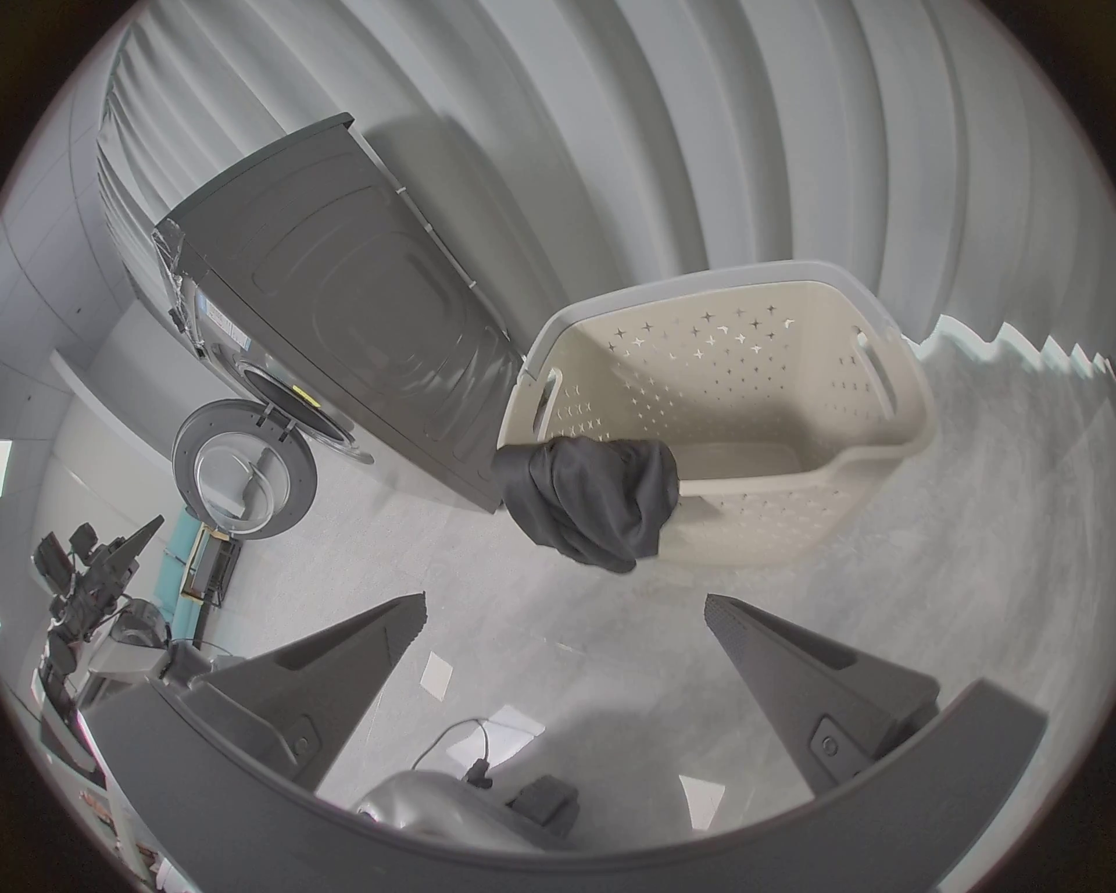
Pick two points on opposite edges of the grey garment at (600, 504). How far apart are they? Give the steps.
Actual size ≈ 14.8 cm
Opposite edges: (504, 500), (673, 508)
Size in the image = √((673 − 504)² + (508 − 500)²) = 169 px
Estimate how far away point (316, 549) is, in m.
1.10
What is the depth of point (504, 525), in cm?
70.8
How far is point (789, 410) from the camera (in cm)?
42.5
